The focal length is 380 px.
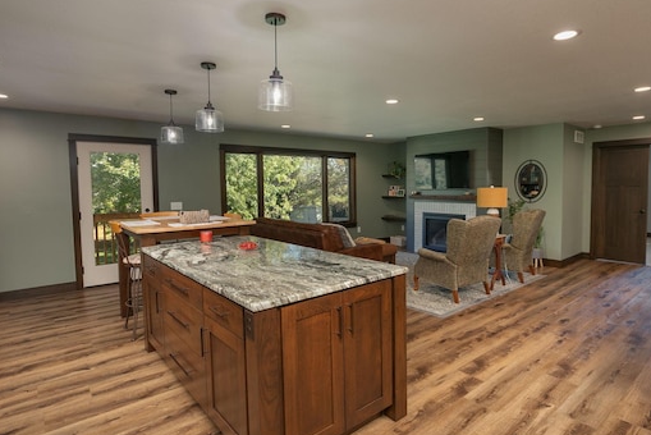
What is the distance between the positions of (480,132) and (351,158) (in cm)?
284

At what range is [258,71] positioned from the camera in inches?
129

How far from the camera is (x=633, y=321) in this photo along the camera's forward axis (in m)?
3.62

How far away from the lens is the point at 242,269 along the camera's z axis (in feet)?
7.27

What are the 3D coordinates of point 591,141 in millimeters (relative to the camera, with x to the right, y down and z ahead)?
(4699, -1339, 6409)

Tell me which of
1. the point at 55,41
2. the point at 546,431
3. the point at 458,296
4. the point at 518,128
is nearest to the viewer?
the point at 546,431

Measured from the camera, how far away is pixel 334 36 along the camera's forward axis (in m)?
2.50

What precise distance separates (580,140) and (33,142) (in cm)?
821

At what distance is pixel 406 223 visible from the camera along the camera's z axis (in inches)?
335

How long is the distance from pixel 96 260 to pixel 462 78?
5.35 meters

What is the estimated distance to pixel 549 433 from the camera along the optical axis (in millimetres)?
2060

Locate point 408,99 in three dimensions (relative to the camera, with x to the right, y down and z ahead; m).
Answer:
(0.97, -1.37, 4.31)

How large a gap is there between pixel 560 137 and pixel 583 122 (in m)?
0.40

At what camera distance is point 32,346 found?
348 cm

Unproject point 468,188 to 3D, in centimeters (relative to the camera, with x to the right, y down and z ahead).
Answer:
(259, -52, 666)

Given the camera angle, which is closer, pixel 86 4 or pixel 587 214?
pixel 86 4

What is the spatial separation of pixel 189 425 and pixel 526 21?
3.15 metres

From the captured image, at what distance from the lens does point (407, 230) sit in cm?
794

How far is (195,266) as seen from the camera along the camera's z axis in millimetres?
2312

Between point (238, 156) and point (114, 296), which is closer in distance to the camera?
point (114, 296)

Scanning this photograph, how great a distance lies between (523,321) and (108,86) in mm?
4705

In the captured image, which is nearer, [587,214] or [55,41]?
[55,41]

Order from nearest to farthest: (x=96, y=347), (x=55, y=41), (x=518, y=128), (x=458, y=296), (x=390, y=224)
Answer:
1. (x=55, y=41)
2. (x=96, y=347)
3. (x=458, y=296)
4. (x=518, y=128)
5. (x=390, y=224)
